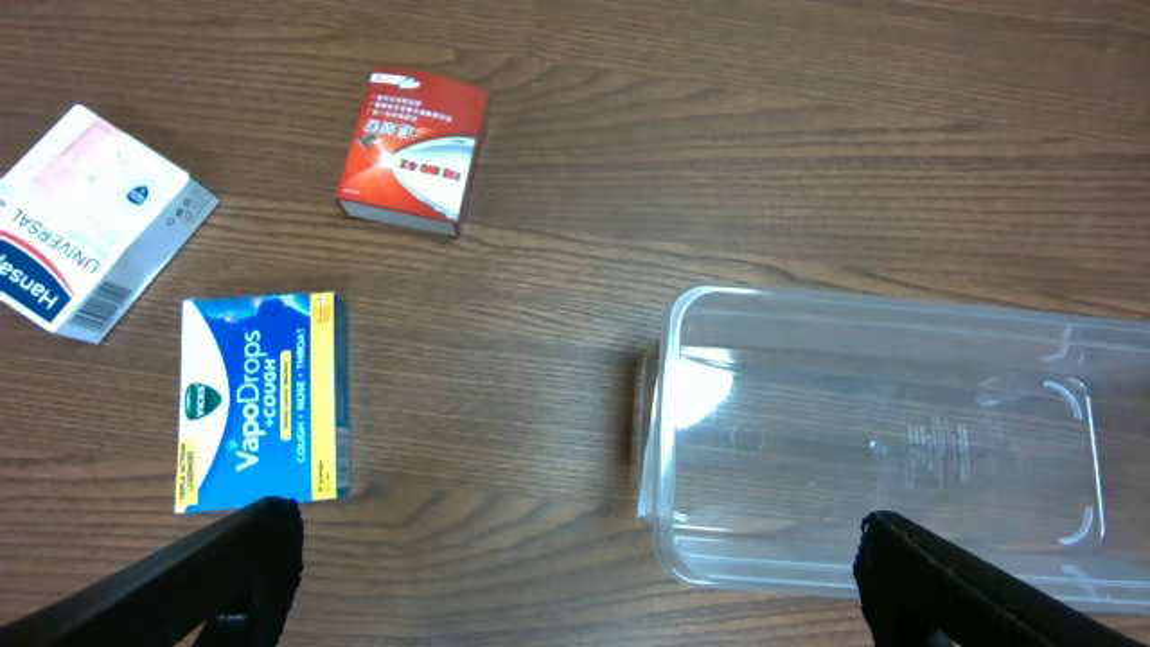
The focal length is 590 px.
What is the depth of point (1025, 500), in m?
0.36
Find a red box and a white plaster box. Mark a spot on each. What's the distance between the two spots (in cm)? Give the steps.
Red box: pixel (414, 148), depth: about 33.6 cm
White plaster box: pixel (90, 214), depth: about 31.0 cm
Gap across the image: about 17.2 cm
Depth gap = 33.6 - 31.0 = 2.6 cm
Distance = sqrt(gap across the image^2 + depth gap^2) = sqrt(17.2^2 + 2.6^2) = 17.4 cm
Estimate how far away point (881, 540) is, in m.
0.09
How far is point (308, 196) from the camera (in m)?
0.36
